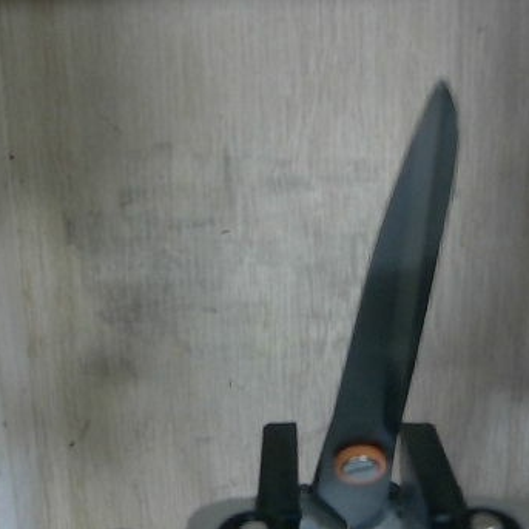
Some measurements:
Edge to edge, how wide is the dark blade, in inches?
0.5

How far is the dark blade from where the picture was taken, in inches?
5.4

